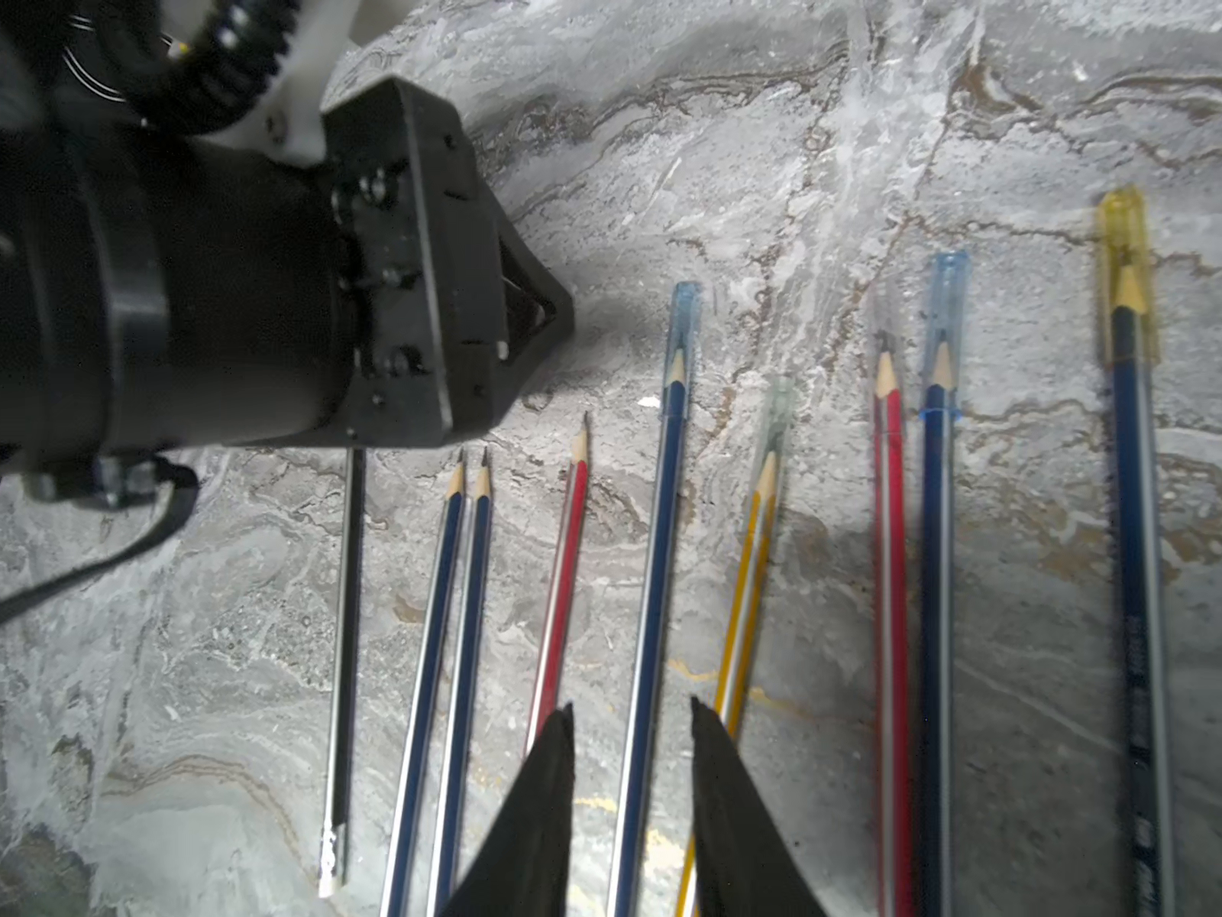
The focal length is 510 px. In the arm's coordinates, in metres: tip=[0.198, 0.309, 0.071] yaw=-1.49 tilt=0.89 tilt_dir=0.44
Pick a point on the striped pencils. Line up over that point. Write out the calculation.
Striped pencils: at (937, 555)
Where the gripper would land: (723, 710)
Error right in the image: about 0.060 m
Error up in the image: about 0.037 m
Image right, in the arm's axes = (cos(yaw), sin(yaw)) = (cos(-1.49), sin(-1.49)) = (0.081, -0.997)
Image up, in the arm's axes = (-sin(yaw), cos(yaw)) = (0.997, 0.081)
Move = error right * image right + error up * image up = 0.060 * (0.081, -0.997) + 0.037 * (0.997, 0.081) = (0.042, -0.057) m
Target = tip + move = (0.198, 0.309) + (0.042, -0.057) = (0.240, 0.252) m
Distance to move = sqrt(0.042^2 + (-0.057)^2) = 0.071 m
Already lined up (within 0.02 m)? 0.071 >= 0.02, so no
